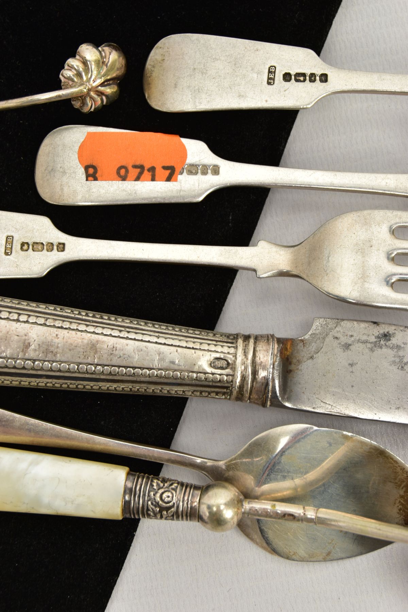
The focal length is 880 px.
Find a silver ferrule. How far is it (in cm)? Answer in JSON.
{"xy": [160, 498], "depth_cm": 18.6}
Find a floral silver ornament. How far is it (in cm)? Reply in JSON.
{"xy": [95, 75], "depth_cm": 20.5}
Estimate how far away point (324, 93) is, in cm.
20.9
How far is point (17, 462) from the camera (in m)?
0.19
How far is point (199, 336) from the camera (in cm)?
19.6
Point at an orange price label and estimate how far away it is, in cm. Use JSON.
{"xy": [131, 156], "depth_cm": 20.7}
